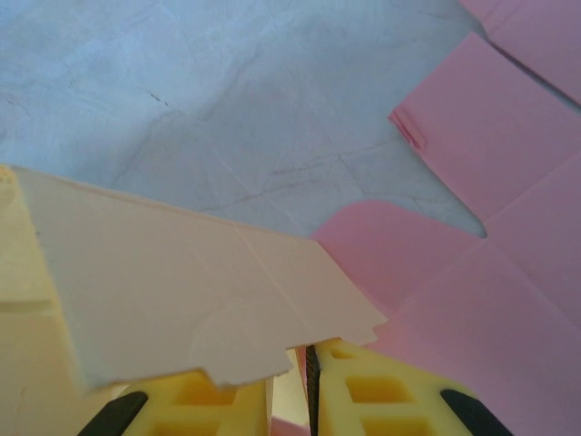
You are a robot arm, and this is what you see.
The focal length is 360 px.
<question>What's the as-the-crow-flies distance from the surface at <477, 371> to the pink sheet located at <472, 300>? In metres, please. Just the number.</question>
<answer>0.021</answer>
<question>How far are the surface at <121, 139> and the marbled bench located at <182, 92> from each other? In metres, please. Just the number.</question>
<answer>0.052</answer>
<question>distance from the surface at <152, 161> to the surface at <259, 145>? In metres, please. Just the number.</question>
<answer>0.070</answer>
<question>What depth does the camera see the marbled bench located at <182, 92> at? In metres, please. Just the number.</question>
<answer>0.182</answer>
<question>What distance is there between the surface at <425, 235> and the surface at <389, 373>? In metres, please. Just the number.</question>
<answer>0.057</answer>
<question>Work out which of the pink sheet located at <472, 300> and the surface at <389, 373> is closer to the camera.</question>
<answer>surface at <389, 373></answer>
